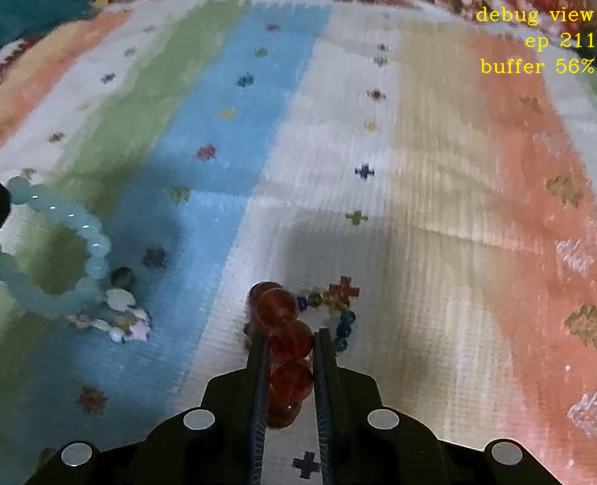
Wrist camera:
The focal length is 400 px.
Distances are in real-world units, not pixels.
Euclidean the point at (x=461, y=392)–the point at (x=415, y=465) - 18.1 cm.
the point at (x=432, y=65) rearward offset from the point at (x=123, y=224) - 12.1 cm.
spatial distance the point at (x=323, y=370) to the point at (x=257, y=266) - 17.9 cm.
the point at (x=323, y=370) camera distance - 9.8 cm.
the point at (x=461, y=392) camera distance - 21.7 cm.
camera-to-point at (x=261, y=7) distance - 51.9 cm.
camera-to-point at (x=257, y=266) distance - 27.3 cm.
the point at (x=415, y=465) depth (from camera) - 6.2 cm.
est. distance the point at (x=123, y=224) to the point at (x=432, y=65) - 37.8 cm.
